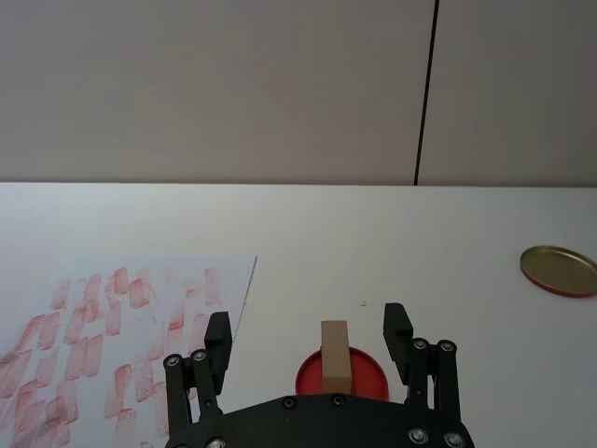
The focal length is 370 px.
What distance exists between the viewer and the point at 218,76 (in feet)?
1.374

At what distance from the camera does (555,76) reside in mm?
371

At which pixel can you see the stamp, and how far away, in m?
[334, 355], 0.239 m

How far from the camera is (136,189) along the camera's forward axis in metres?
0.492

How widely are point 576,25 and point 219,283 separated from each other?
0.417 metres

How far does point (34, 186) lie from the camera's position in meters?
0.520

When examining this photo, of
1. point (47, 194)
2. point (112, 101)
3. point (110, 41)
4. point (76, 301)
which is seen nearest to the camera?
point (76, 301)

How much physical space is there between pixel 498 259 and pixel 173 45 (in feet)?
1.341

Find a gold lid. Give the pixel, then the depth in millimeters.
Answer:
(560, 271), 332 millimeters

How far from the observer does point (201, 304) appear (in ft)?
1.096

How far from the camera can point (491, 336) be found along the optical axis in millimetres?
290

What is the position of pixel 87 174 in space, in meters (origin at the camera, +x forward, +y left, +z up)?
(0.525, 0.303, 0.072)

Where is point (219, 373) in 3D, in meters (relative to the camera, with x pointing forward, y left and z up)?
(0.149, 0.032, -0.061)

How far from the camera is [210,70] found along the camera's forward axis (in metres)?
0.417

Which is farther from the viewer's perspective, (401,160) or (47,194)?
(47,194)

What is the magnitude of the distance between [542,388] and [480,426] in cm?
5.7

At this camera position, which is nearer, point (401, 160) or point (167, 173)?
point (401, 160)

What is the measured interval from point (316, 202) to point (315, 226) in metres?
0.044

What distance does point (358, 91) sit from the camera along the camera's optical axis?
40.7cm
